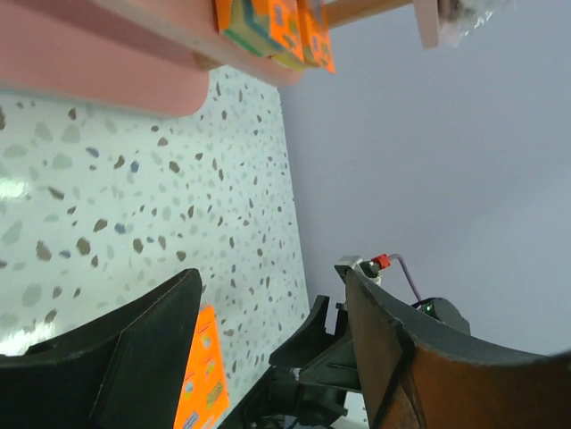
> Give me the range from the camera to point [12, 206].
About 31 cm
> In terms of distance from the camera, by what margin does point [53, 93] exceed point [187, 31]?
About 8 cm
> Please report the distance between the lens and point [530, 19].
About 66 cm
